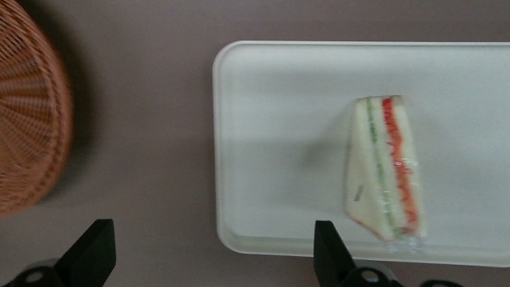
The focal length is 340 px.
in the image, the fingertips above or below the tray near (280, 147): Below
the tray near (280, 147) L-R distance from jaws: Right 2.3 inches
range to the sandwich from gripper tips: 8.6 inches
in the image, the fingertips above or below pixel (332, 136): Below
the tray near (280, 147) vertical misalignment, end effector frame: Down 0.9 inches
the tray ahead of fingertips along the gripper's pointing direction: 9.2 inches
